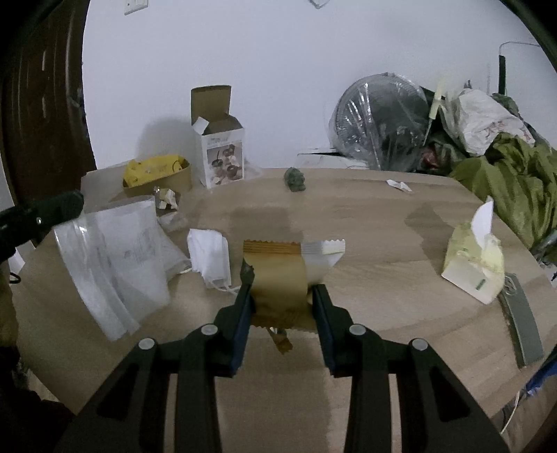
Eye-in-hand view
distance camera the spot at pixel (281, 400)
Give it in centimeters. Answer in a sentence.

The z-distance from the camera to the spot at pixel (281, 400) is 13.6 centimeters.

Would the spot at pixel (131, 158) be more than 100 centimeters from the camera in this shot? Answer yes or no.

no

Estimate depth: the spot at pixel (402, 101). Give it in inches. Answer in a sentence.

The depth of the spot at pixel (402, 101) is 21.5 inches.

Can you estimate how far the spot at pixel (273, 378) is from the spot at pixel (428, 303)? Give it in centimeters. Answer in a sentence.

The spot at pixel (428, 303) and the spot at pixel (273, 378) are 19.3 centimeters apart.

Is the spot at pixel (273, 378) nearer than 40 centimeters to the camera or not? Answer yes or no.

yes

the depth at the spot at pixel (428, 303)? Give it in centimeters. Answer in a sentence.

The spot at pixel (428, 303) is at a depth of 20.0 centimeters.

